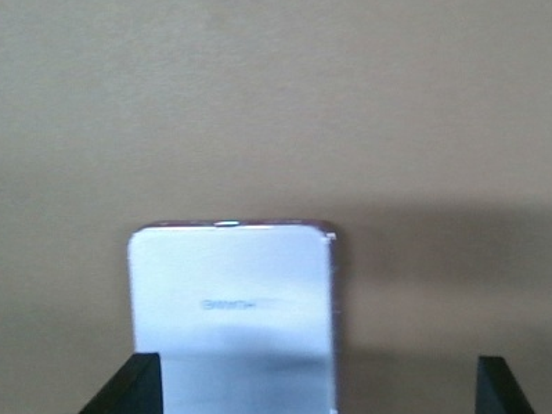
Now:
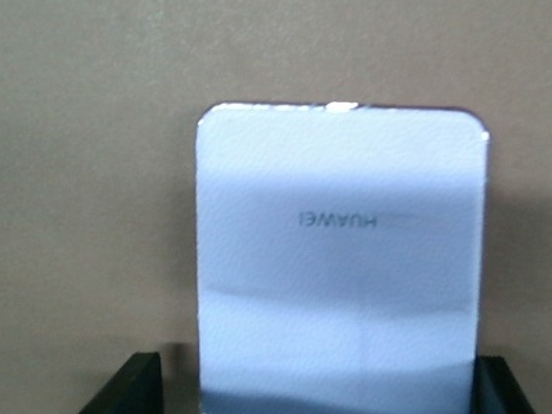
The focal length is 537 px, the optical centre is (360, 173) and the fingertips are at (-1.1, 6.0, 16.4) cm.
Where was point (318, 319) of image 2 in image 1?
[221, 374]
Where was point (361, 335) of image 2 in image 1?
[251, 384]
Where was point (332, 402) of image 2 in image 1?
out of view
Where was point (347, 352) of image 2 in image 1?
[243, 397]
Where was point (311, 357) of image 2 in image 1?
[219, 401]
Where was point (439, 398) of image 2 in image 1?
out of view
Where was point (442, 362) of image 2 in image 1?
[310, 401]
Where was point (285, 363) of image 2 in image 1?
[200, 406]
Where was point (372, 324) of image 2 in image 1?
[258, 376]
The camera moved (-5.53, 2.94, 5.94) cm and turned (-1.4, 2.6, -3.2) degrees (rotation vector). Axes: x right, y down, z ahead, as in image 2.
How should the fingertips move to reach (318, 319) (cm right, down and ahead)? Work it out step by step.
Same point in image 1: (221, 374)
Lens distortion: small
Without the rotation = (221, 374) rotated by (1.4, -2.6, 3.2) degrees = (185, 353)
Parallax in x = 185 - 318 = -133 px
Pixels from centre = 185 - 360 = -175 px
Depth = (focal length * move right - pixels from centre * move ahead) / parallax = (537 * (-5.53) - (-175) * 5.94) / (-133) = (-2969.61 - (-1039.5)) / (-133) = -1930.11 / (-133) = 14.5 cm
Right of the camera = (x - centre x) * depth / focal length = (318 - 360) * 14.5 / 537 = -1.1 cm
Down from the camera = (y - centre y) * depth / focal length = (319 - 173) * 14.5 / 537 = 3.9 cm
From the fingertips = (right, down, depth) - fingertips = (-1.1, 3.9, 14.5) - (-1.1, 6.0, 16.4) = (0.0, -2.1, -1.9) cm
Would closing now pinch that exact spot? no
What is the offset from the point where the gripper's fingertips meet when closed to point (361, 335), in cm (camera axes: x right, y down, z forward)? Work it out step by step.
Same point in image 1: (251, 384)
Lens distortion: small
Without the rotation = (251, 384) rotated by (1.4, -2.6, 3.2) degrees = (215, 364)
Parallax in x = 215 - 361 = -146 px
Pixels from centre = 215 - 360 = -145 px
Depth = (focal length * move right - pixels from centre * move ahead) / parallax = (537 * (-5.53) - (-145) * 5.94) / (-146) = (-2969.61 - (-861.3)) / (-146) = -2108.31 / (-146) = 14.4 cm
Right of the camera = (x - centre x) * depth / focal length = (361 - 360) * 14.4 / 537 = 0.0 cm
Down from the camera = (y - centre y) * depth / focal length = (335 - 173) * 14.4 / 537 = 4.3 cm
From the fingertips = (right, down, depth) - fingertips = (0.0, 4.3, 14.4) - (-1.1, 6.0, 16.4) = (1.1, -1.7, -2.0) cm
Would closing now pinch that exact spot? maybe
